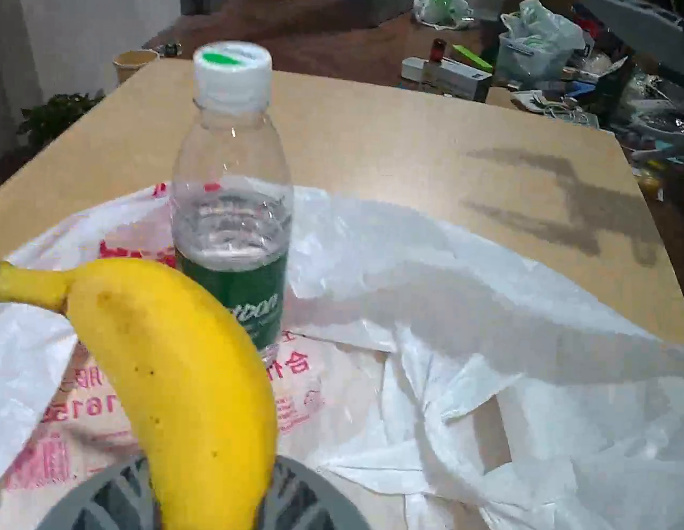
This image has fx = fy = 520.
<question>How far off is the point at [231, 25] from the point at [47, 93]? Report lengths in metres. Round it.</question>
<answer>Taking depth into account, the point at [47, 93] and the point at [231, 25] are 1.85 metres apart.</answer>
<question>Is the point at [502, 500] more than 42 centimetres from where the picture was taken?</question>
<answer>No.</answer>
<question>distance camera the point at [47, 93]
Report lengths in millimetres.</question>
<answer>The estimated depth of the point at [47, 93] from the camera is 1804 millimetres.</answer>
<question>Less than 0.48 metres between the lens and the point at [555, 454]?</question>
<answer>Yes.</answer>
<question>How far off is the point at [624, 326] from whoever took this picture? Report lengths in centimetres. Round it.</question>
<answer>Seen from the camera, the point at [624, 326] lies at a depth of 23 centimetres.</answer>
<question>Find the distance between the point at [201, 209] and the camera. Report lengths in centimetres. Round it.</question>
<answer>The z-distance from the camera to the point at [201, 209] is 23 centimetres.</answer>
